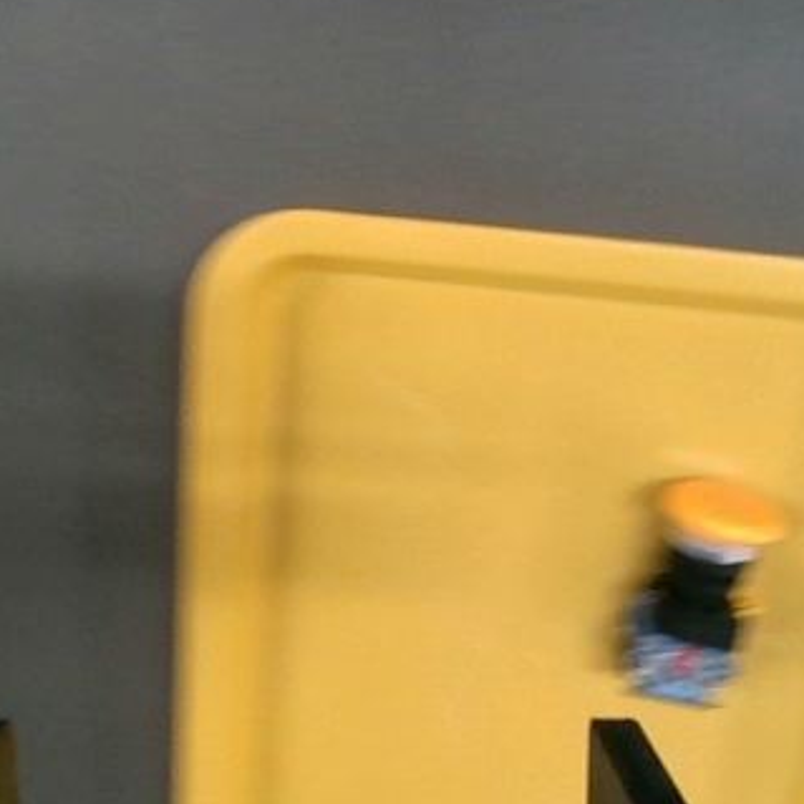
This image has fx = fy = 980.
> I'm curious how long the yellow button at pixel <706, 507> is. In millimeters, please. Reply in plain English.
At full length, the yellow button at pixel <706, 507> measures close to 43 mm.
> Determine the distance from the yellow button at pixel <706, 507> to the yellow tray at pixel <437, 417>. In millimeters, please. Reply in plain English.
From the yellow button at pixel <706, 507> to the yellow tray at pixel <437, 417> it is 98 mm.
